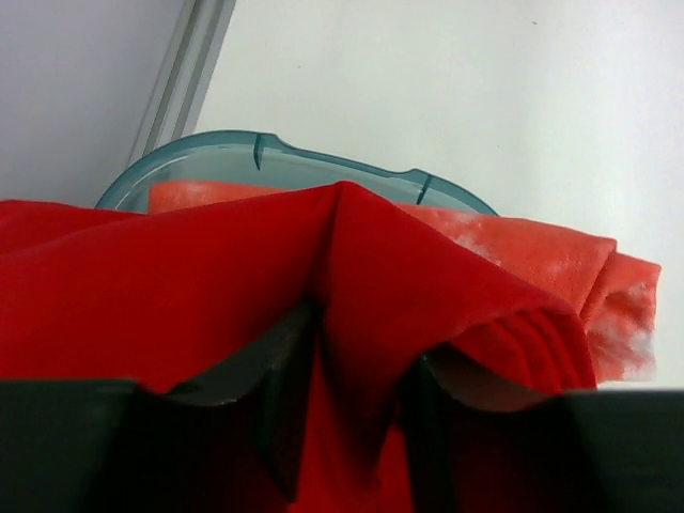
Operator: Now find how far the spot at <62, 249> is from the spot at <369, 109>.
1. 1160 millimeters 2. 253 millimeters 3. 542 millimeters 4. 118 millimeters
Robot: 2
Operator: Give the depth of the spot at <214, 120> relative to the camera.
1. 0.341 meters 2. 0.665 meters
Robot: 1
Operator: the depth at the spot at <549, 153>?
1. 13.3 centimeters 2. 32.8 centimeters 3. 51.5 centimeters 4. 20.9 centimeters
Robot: 2
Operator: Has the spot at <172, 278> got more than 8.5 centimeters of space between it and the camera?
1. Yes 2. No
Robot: 1
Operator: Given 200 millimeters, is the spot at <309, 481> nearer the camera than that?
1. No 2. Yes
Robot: 2
